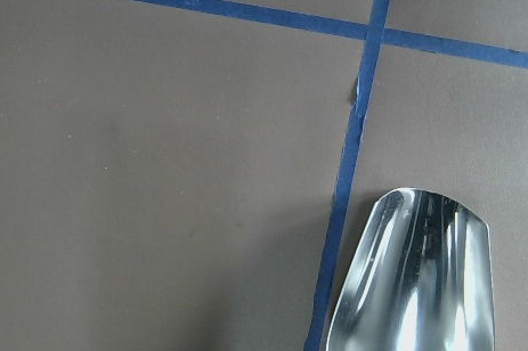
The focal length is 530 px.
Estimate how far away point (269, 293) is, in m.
0.353
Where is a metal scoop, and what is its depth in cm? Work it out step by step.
Position in the image: (409, 343)
Edge pixels: (332, 319), (493, 319)
Size in the image = 493 - 332 = 161 px
Real size ≈ 9.7 cm
Depth = focal length · real size / size in the image = 530 · 9.7 / 161 = 31.9 cm
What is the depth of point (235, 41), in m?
0.345
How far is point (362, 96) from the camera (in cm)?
34.1
